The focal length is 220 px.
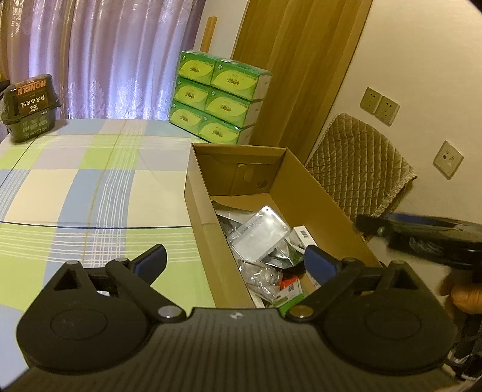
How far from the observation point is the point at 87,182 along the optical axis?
419 millimetres

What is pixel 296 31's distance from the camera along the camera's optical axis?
2.026 feet

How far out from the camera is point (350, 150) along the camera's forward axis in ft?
2.48

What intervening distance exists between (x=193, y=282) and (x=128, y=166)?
12.96 inches

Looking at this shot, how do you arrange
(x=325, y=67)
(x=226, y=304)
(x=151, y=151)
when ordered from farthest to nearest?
1. (x=325, y=67)
2. (x=151, y=151)
3. (x=226, y=304)

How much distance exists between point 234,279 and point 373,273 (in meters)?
0.17

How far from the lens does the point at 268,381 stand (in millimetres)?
35

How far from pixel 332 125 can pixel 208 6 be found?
97.6cm

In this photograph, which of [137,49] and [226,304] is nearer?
[226,304]

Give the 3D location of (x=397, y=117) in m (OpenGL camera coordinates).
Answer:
(0.561, 0.263, -0.604)

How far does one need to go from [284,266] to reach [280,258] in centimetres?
1.4

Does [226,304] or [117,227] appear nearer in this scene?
[226,304]

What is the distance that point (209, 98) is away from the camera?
0.60m

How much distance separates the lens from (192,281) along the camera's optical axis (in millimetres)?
330

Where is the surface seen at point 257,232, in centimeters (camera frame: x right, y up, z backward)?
(3.3, -6.2, -34.3)

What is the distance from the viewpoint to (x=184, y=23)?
110.0 centimetres

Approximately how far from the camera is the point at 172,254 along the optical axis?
1.172 feet

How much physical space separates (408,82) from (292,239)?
68.4 centimetres

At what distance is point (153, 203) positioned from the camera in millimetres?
431

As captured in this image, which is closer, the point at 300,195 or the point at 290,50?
the point at 300,195

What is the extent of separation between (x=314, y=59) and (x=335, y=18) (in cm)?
20.7

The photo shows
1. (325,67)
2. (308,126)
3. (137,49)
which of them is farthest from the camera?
(137,49)

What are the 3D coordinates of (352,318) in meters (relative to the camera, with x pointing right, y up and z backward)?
(0.034, -0.037, -0.052)
